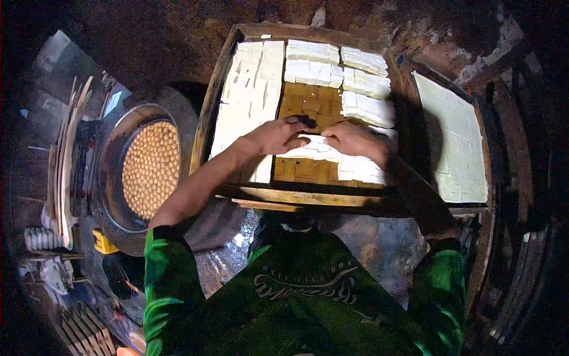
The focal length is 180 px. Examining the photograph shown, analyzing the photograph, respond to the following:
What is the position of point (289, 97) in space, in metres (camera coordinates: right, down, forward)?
(0.011, -0.240, 0.492)

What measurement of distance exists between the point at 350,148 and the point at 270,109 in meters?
0.241

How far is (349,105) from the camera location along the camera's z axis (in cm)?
46.3

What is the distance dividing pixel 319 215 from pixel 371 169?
950mm

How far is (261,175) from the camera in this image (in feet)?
1.461

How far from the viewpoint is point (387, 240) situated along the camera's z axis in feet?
4.726

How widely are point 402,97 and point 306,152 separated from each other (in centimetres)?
40.2

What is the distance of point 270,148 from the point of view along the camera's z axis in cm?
36.8

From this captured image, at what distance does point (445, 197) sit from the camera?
18.64 inches

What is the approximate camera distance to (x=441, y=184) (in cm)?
47.2

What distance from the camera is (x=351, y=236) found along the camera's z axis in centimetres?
140.2

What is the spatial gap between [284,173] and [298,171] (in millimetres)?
37

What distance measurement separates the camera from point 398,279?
1410mm

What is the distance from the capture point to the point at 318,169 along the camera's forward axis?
467 millimetres

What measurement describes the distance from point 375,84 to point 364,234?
4.237ft

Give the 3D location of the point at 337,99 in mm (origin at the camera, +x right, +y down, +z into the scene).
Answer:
(154, -240, 493)

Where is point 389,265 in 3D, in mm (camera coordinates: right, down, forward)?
(996, 814, 1411)

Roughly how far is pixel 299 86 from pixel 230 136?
0.828 feet
